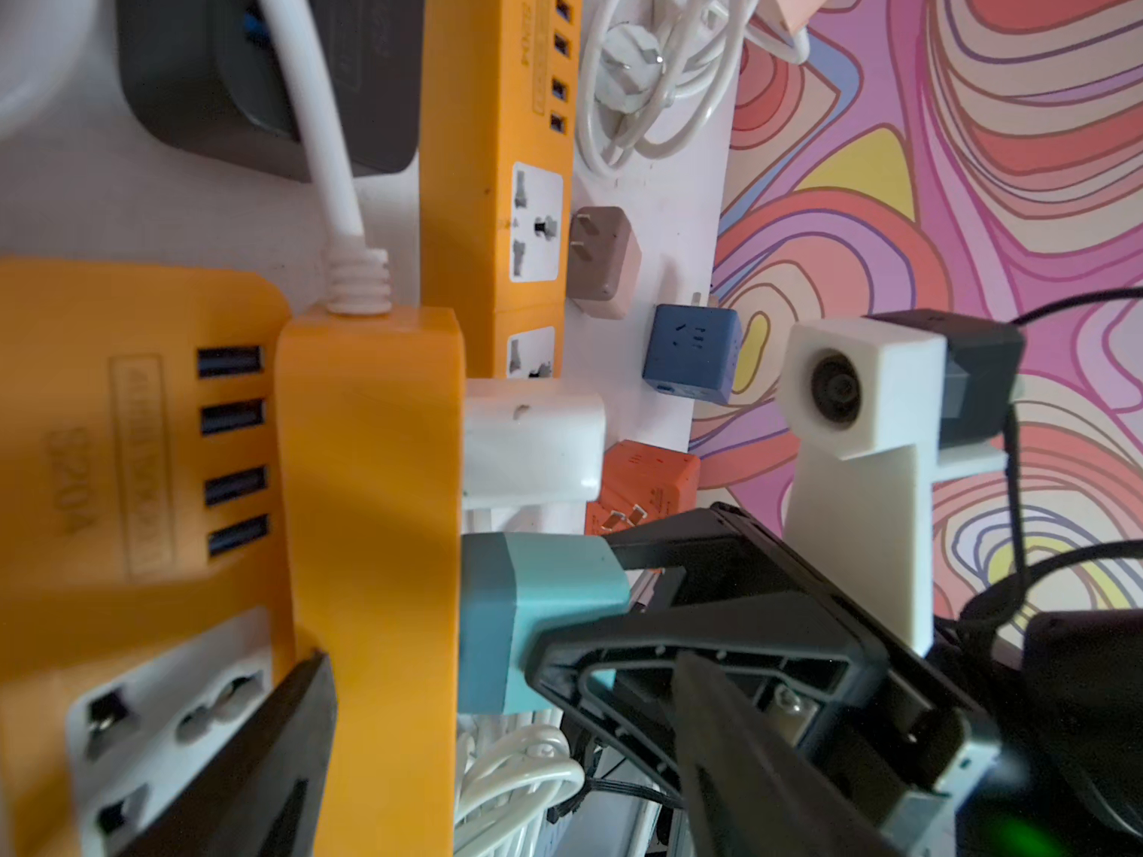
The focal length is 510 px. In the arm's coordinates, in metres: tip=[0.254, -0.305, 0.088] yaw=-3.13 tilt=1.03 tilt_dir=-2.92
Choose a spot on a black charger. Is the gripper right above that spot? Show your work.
Black charger: at (203, 83)
Spot straight below the gripper: (452, 664)
Error right in the picture ≈ -0.012 m
Error up in the picture ≈ 0.099 m
Picture right, in the arm's axes = (cos(yaw), sin(yaw)) = (cos(-3.13), sin(-3.13)) = (-1.000, -0.012)
Picture up, in the arm's axes = (-sin(yaw), cos(yaw)) = (0.012, -1.000)
Move = error right * picture right + error up * picture up = -0.012 * (-1.000, -0.012) + 0.099 * (0.012, -1.000) = (0.013, -0.099) m
Target = tip + move = (0.254, -0.305) + (0.013, -0.099) = (0.267, -0.404) m
Length of the move = sqrt(0.013^2 + (-0.099)^2) = 0.100 m
Lined up (within 0.02 m)? 0.100 >= 0.02, so no
